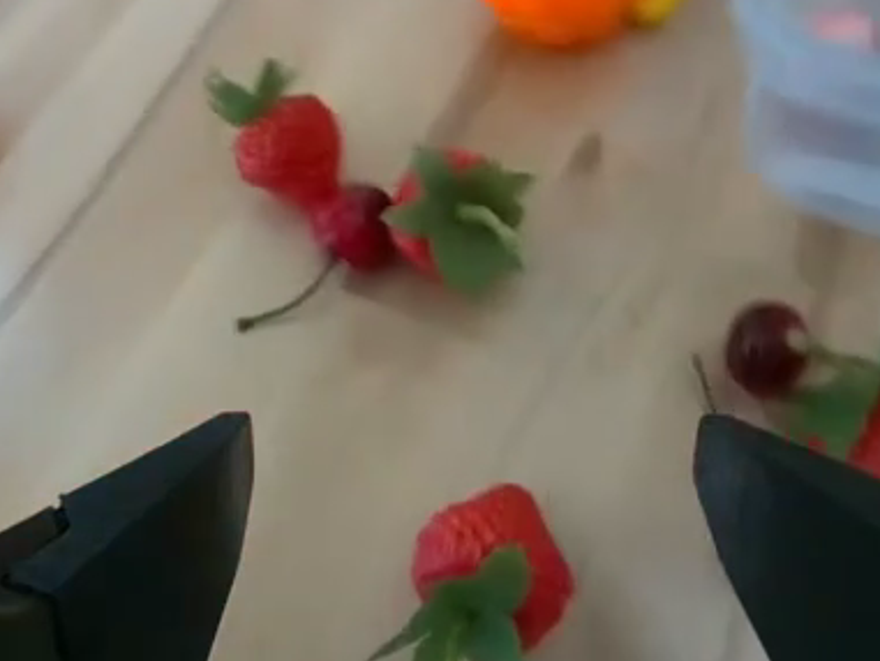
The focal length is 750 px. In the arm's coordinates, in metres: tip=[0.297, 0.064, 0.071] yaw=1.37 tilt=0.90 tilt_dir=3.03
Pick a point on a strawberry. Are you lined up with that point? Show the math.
Strawberry: pixel (495, 562)
Going straight down, the gripper lands at: (486, 528)
Error right in the image ~ 0.001 m
Error up in the image ~ -0.007 m
Image right, in the arm's axes = (cos(yaw), sin(yaw)) = (cos(1.37), sin(1.37)) = (0.199, 0.980)
Image up, in the arm's axes = (-sin(yaw), cos(yaw)) = (-0.980, 0.199)
Move = error right * image right + error up * image up = 0.001 * (0.199, 0.980) + (-0.007) * (-0.980, 0.199) = (0.007, 0.000) m
New position = tip + move = (0.297, 0.064) + (0.007, 0.000) = (0.304, 0.064) m
Length of the move = sqrt(0.007**2 + 0.000**2) = 0.007 m
Lined up (within 0.02 m)? 0.007 < 0.02, so yes
